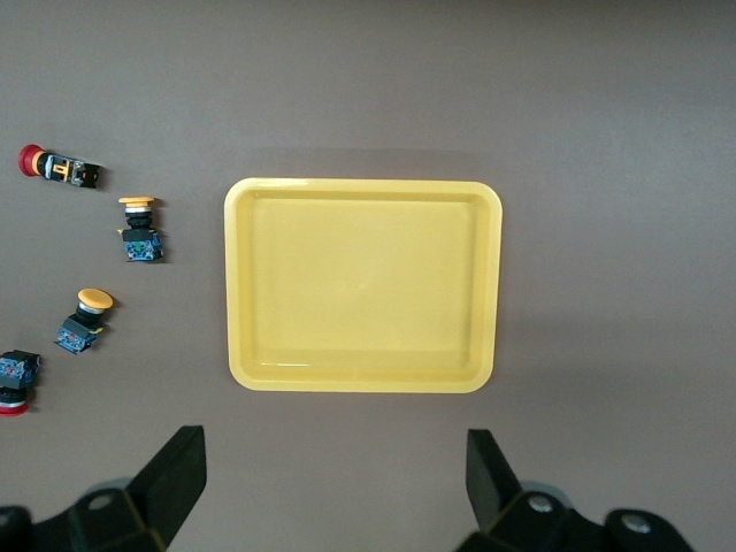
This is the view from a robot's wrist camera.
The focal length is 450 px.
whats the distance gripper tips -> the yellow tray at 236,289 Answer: Distance is 41.3cm.
